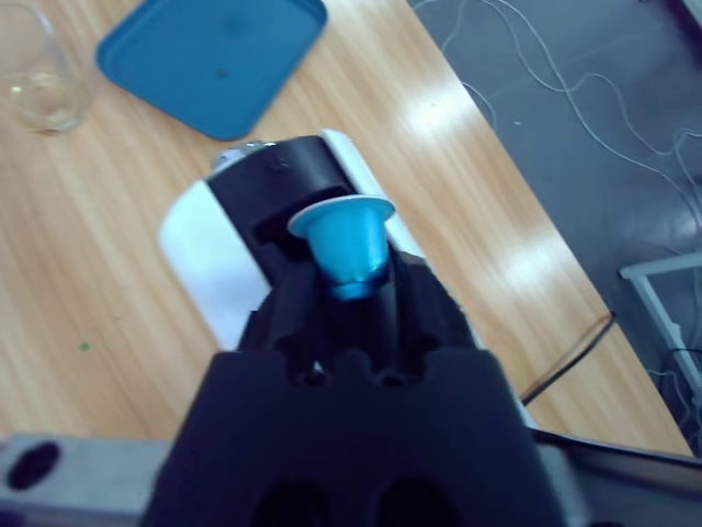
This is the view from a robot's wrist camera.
Operator: how much farther is the spot at <657, 149> compared to the spot at <114, 36>
Robot: 1.46 meters
Operator: how much farther is the spot at <648, 31> compared to the spot at <314, 90>
Robot: 1.67 meters
Operator: how much farther is the spot at <677, 31> compared to the spot at <687, 406>
Robot: 0.73 meters
Operator: Work out how far the spot at <648, 31> is from the spot at <314, 90>.
Robot: 2.95 meters
Operator: distance from the spot at <114, 36> to the spot at <652, 108>?
Robot: 2.60 meters
